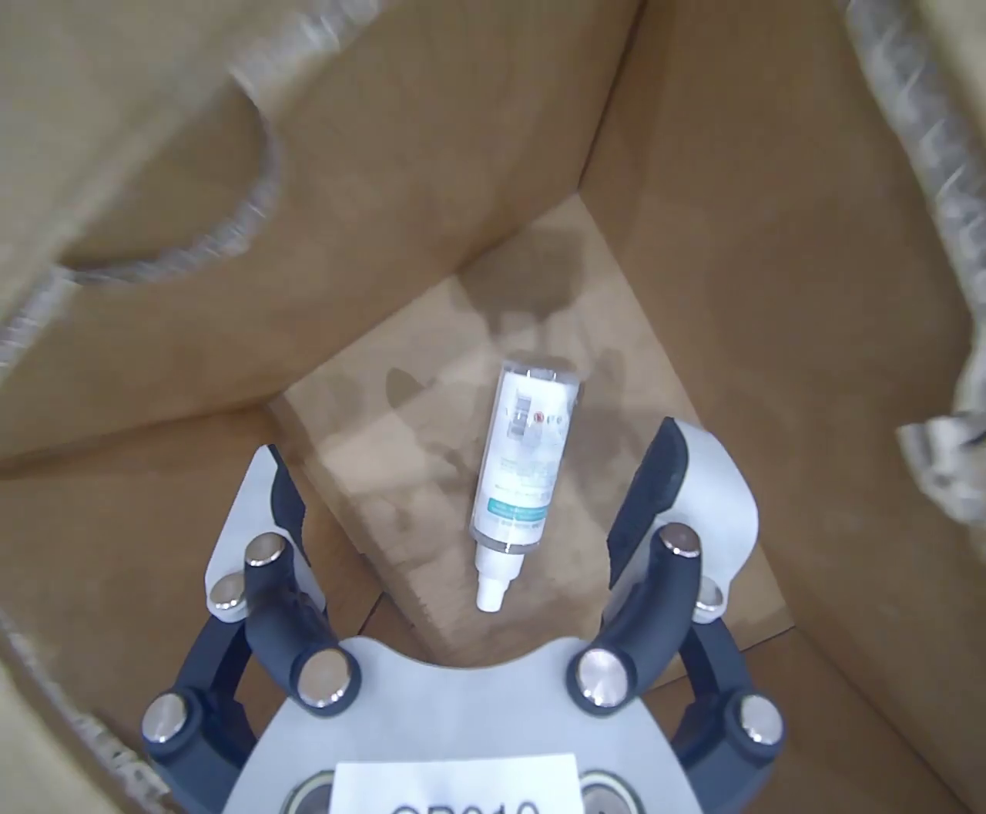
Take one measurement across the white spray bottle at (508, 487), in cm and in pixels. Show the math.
Actual span ≈ 4.0 cm
Edge pixels: (477, 481), (551, 497)
Apparent span = √((551 - 477)² + (497 - 481)²) = 76 px
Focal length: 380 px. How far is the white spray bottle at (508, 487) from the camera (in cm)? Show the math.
Depth = focal length × actual span / apparent span = 380 × 4.0 / 76 = 20.0 cm
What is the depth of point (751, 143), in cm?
8.0
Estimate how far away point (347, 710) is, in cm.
6.5
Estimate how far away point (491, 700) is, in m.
0.06
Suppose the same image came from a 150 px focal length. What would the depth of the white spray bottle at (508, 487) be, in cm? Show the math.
Depth = focal length × actual span / apparent span = 150 × 4.0 / 76 = 7.9 cm
